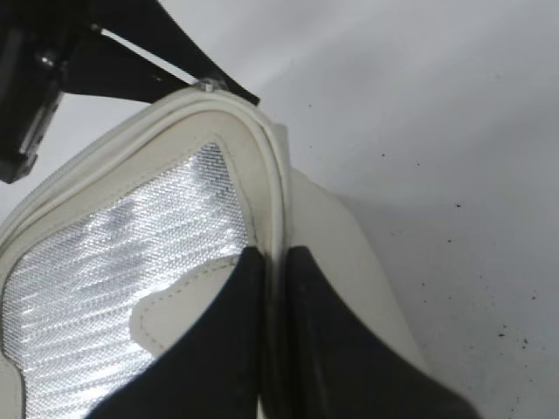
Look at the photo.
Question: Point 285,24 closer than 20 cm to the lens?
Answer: No

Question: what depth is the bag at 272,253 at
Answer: Approximately 11.4 cm.

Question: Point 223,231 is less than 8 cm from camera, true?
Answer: No

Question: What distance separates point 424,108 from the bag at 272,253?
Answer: Close to 14.6 cm.

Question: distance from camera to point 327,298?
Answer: It's roughly 9.0 cm from the lens.

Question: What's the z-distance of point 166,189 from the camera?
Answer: Point 166,189 sits about 15.0 cm away.

